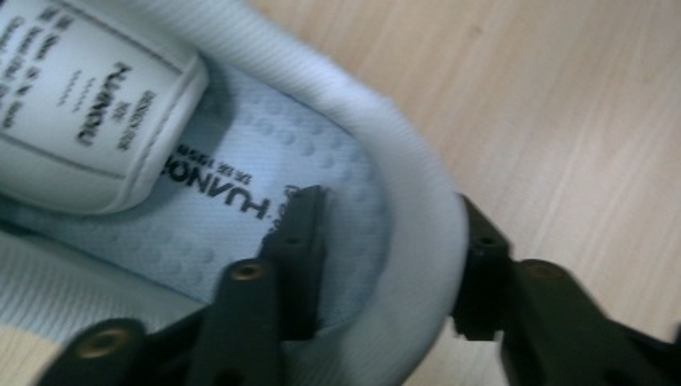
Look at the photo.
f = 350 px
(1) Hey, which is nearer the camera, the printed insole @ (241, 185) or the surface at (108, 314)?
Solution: surface at (108, 314)
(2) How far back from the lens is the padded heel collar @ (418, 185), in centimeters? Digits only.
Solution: 9.2
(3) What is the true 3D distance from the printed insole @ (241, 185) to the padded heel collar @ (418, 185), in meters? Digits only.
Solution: 0.076
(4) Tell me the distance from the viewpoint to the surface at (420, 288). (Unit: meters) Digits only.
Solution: 0.079
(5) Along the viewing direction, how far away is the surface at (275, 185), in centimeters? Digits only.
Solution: 13.9
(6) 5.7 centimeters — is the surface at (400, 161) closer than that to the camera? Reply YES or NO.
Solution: NO
